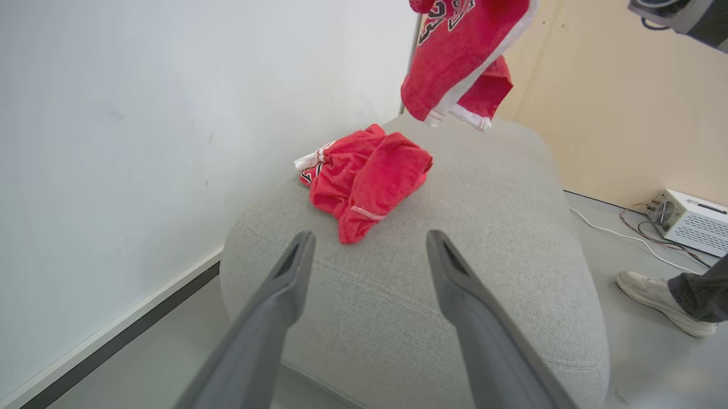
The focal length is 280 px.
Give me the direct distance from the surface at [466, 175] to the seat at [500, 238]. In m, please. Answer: Roughly 0.176 metres.
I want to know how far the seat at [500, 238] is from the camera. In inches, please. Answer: Looks like 15.8 inches.
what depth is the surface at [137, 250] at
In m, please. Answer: Approximately 0.510 metres.
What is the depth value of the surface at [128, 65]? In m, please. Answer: 0.400 metres or so.
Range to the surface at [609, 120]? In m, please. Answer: It's roughly 1.263 metres from the lens.
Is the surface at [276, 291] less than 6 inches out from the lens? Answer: yep
